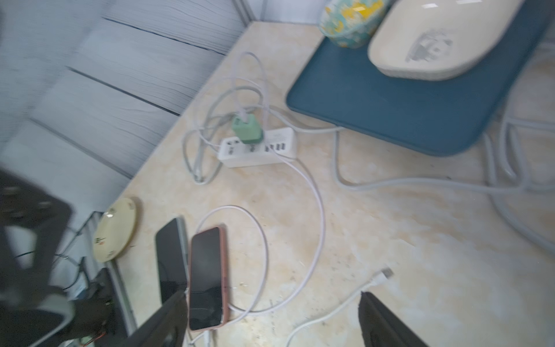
**The green charger, left or right of the fingertips, and how much?**
I'd say 0.048 m left.

**Relative to my gripper, is the white power strip on the left or the right?**
Confirmed: left.

**The green charger — how far ahead of the fingertips along the approach axis?**
The green charger: 0.269 m.

**To center the gripper's aim on the green charger, which vertical direction in the camera picture?**
It has to go up to point at the green charger.

**What depth would a depth sensor at the camera report for the white power strip?**
Its depth is about 0.353 m.

